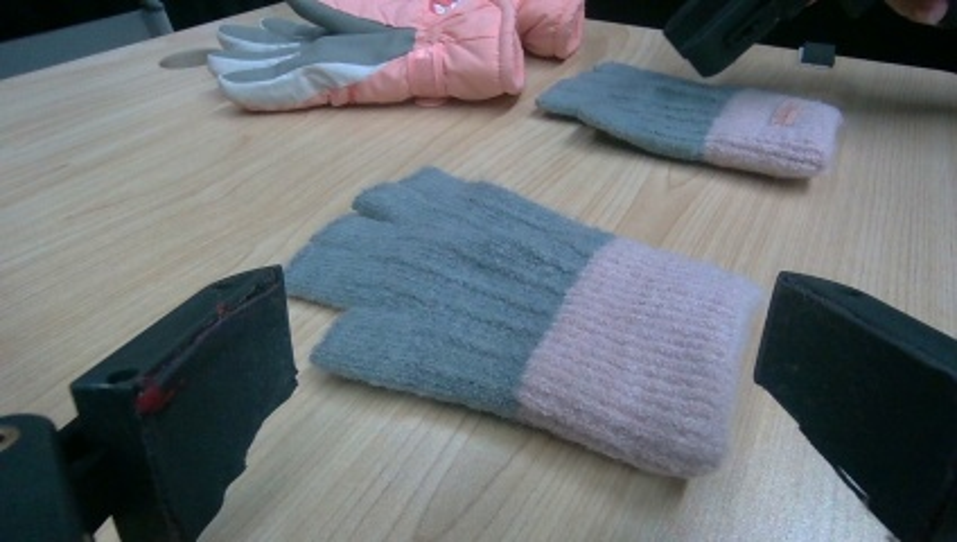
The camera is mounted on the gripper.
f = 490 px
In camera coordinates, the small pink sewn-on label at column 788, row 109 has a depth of 25.7 cm.
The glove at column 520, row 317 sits 15.5 cm from the camera.
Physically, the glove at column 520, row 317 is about 15.5 cm in length.
